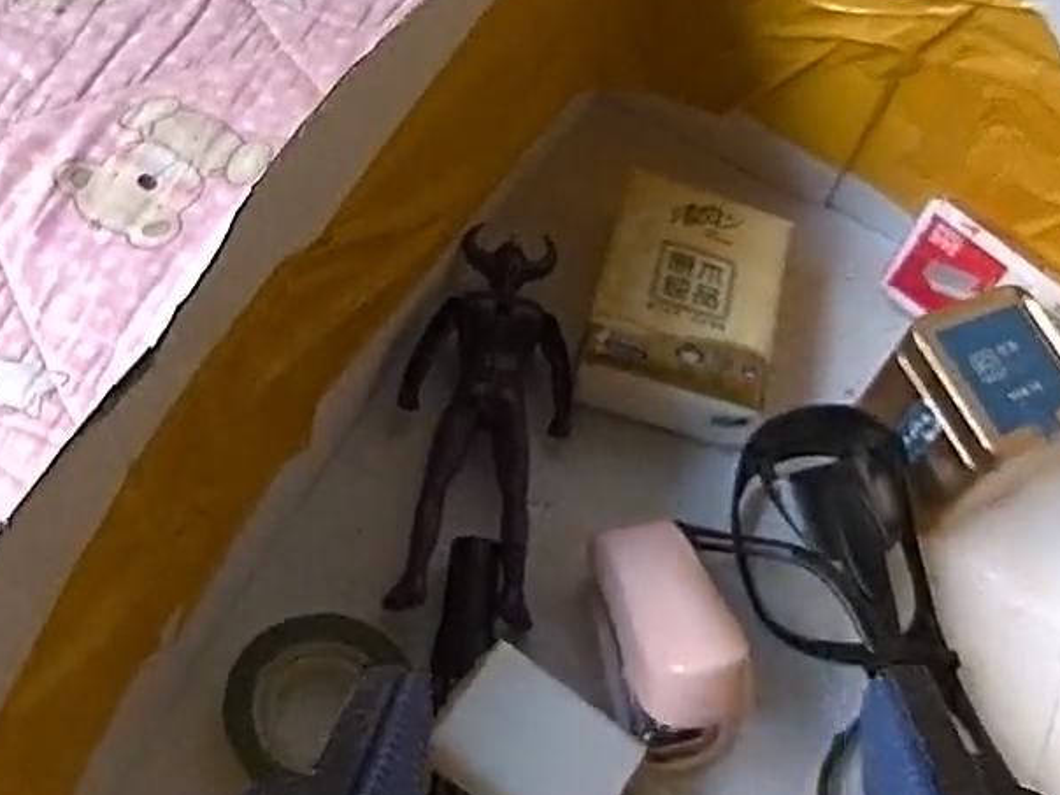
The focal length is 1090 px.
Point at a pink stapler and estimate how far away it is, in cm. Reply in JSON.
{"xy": [671, 636], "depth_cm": 25.5}
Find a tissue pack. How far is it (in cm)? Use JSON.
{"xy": [692, 320], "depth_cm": 30.3}
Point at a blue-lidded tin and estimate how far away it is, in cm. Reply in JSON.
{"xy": [999, 390], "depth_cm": 28.5}
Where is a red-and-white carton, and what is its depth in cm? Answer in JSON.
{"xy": [955, 267], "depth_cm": 33.1}
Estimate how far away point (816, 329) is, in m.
0.34
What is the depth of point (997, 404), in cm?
28.3
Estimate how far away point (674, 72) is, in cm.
35.2
